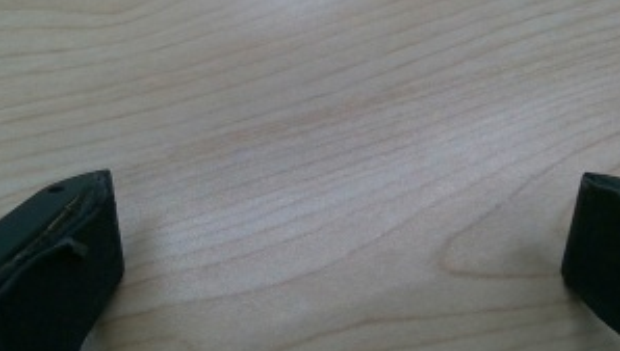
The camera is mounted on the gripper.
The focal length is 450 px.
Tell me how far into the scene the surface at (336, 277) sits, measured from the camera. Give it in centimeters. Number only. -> 9.5
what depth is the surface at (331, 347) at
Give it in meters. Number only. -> 0.089
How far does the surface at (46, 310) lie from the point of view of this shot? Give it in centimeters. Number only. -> 6.2
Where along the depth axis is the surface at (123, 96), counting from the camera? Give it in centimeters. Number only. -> 11.3
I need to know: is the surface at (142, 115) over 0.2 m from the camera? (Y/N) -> N
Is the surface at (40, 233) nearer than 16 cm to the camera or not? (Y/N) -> Y
